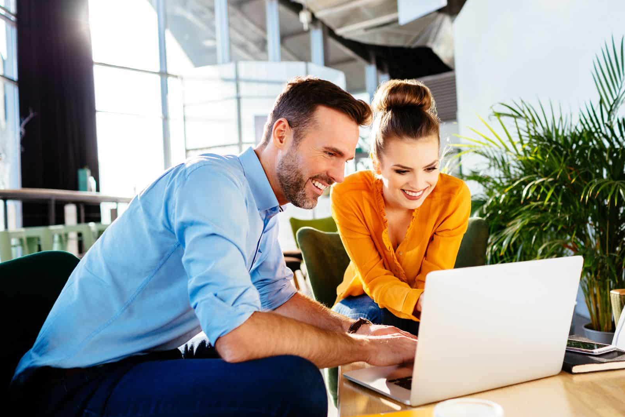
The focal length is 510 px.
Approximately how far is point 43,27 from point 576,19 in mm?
6401

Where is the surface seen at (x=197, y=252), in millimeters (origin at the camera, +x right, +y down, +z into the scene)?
(-226, 87, 1007)

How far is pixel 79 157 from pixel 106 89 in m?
1.24

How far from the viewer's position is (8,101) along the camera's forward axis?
613cm

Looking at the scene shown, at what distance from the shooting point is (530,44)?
406 cm

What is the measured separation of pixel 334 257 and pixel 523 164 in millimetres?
1179

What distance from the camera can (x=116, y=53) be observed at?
25.9ft

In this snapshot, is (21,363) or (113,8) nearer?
(21,363)

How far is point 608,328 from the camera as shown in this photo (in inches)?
100

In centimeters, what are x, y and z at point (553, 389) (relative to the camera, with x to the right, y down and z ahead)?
(45, 34, 95)

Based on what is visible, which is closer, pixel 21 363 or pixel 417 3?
pixel 21 363

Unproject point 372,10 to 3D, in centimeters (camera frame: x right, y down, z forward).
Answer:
(102, -339, 877)

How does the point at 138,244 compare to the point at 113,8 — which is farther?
the point at 113,8

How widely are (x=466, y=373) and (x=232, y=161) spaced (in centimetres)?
73

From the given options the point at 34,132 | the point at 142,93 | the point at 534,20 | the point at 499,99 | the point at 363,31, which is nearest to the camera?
the point at 534,20

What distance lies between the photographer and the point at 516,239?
2.70 metres

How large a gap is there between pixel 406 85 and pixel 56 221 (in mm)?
5570

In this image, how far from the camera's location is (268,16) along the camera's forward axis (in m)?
9.75

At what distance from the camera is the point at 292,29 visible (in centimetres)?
1017

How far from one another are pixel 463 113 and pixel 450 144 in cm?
377

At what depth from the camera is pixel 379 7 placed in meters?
8.60

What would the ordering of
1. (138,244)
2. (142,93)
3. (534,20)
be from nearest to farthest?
(138,244), (534,20), (142,93)

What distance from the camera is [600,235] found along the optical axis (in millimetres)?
2440
